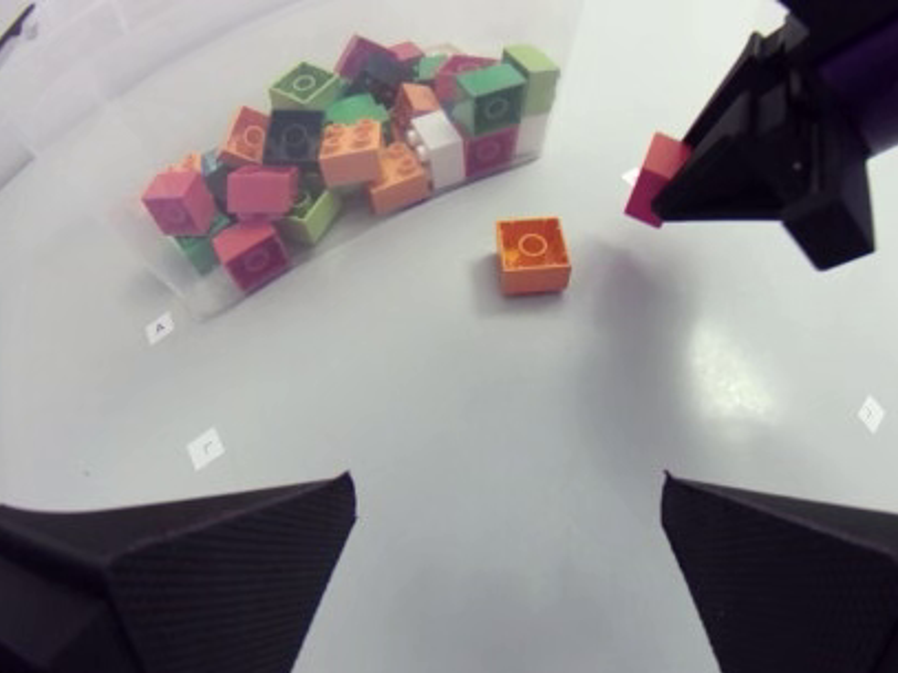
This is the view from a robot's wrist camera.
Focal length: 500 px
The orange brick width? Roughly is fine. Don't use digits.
Three centimetres.
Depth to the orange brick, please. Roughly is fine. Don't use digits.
Twenty-four centimetres.
